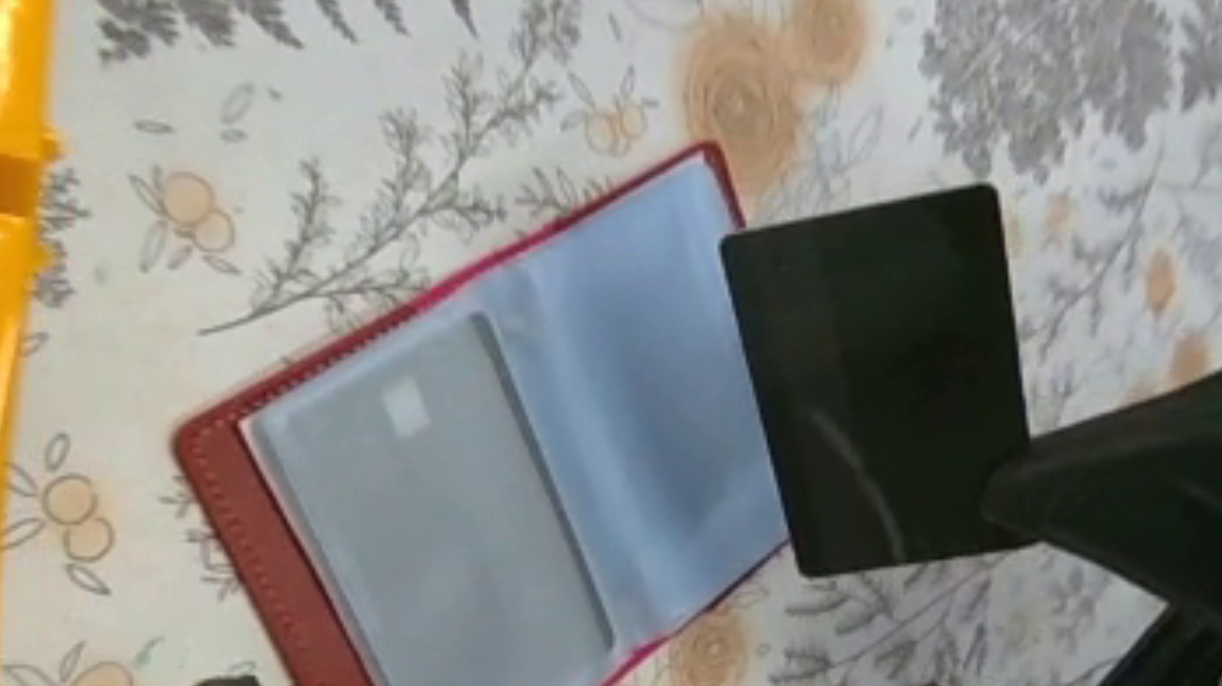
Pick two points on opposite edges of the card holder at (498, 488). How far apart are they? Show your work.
Physical span: about 9.9 cm
Edges: (434, 288), (636, 661)
Apparent span = sqrt((636 - 434)^2 + (661 - 288)^2) = 424 px
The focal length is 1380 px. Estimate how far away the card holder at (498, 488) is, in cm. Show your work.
Distance from the camera = focal length * physical span / apparent span = 1380 * 9.9 / 424 = 32.2 cm
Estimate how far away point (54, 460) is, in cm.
24.7
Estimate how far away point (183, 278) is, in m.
0.260
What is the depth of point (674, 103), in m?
0.335
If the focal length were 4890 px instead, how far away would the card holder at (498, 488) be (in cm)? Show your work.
Distance from the camera = focal length * physical span / apparent span = 4890 * 9.9 / 424 = 114.2 cm
